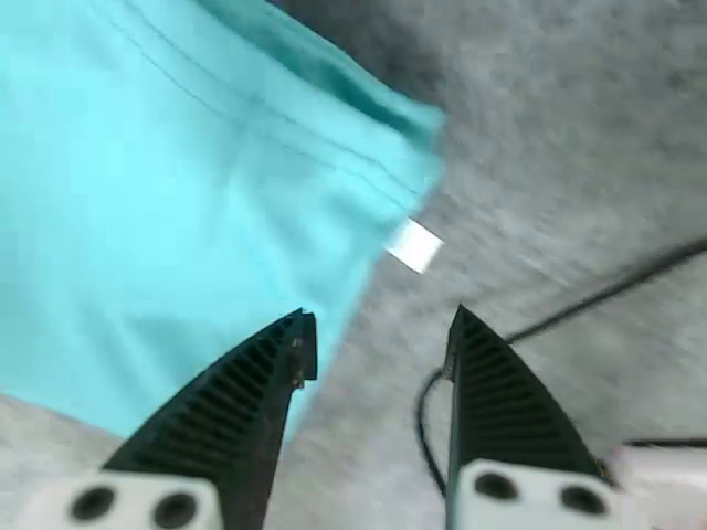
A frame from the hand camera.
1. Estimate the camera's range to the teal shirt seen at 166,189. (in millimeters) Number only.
180
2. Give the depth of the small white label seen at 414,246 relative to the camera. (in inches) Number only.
7.4
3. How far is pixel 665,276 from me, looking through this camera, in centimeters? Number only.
18.5
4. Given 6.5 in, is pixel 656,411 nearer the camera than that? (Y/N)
N
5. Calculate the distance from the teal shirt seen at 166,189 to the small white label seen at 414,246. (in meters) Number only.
0.093
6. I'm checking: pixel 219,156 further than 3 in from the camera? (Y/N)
Y
